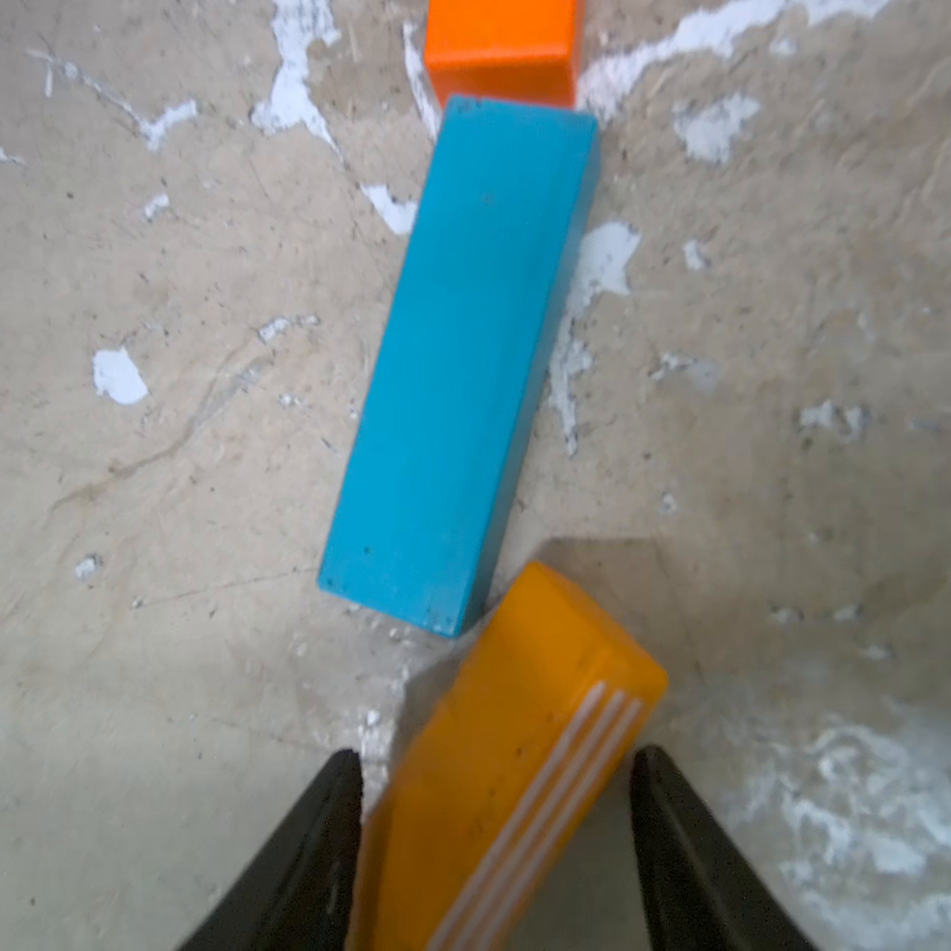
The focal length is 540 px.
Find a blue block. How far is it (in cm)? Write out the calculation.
Pixel: (426, 497)
Endpoints: (394, 615), (530, 106)
Apparent span = √((530 - 394)² + (615 - 106)²) = 527 px
True span ≈ 8.9 cm
Distance = focal length × true span / apparent span = 540 × 8.9 / 527 = 9.1 cm
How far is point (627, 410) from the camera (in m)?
0.104
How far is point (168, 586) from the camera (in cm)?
12.2
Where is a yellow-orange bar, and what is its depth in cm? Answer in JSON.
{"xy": [426, 849], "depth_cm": 8.7}
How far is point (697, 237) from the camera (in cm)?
10.4
